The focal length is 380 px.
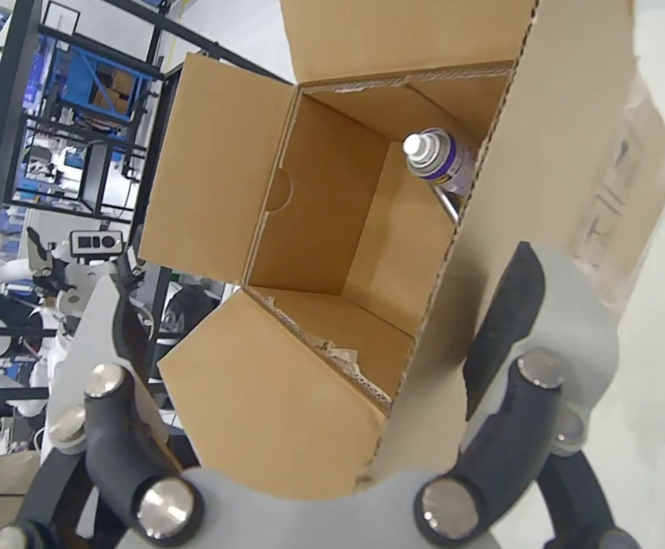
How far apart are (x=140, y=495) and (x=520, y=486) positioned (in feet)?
0.21

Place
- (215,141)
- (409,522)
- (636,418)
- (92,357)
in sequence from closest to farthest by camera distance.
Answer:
(409,522) → (92,357) → (636,418) → (215,141)

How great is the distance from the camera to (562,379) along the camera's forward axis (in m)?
0.08

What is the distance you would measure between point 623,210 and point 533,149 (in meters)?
0.13

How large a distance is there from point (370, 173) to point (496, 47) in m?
0.28

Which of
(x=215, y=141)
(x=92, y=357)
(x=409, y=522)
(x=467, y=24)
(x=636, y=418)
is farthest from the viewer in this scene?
(x=215, y=141)

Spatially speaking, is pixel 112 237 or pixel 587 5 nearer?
pixel 587 5

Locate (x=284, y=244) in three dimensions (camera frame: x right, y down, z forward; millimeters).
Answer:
(-60, -28, 445)

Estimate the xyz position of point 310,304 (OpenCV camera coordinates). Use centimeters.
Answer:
(-2.9, 4.0, 44.1)

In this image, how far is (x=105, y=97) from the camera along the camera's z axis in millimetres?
2714

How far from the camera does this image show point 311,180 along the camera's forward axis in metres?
0.44

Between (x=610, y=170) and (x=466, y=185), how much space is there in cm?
18.3

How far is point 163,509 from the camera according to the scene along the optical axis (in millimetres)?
58

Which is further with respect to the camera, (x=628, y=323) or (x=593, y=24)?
(x=628, y=323)

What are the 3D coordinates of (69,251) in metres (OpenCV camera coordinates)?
(-0.345, -0.024, 0.481)

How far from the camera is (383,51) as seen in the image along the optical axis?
0.906ft

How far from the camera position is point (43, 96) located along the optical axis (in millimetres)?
2473

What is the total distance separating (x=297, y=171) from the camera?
1.381 feet

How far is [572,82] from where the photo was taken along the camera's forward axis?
0.394 feet

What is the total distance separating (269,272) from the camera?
0.45 meters

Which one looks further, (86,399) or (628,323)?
(628,323)

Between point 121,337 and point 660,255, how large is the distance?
35.2cm

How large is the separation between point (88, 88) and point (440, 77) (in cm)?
325.6
